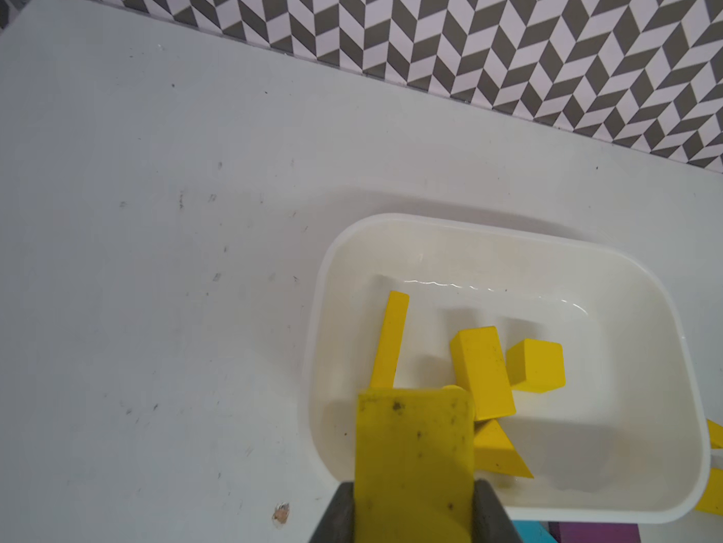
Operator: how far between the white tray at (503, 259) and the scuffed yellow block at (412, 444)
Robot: ~21.9 cm
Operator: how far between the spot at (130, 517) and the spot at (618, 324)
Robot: ~36.7 cm
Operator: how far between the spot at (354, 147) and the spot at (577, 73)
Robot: ~23.6 cm
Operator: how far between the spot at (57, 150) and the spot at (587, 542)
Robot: ~47.8 cm
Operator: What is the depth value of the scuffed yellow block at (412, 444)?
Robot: ~7.5 cm
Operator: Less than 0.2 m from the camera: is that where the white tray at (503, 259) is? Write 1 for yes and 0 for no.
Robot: 0
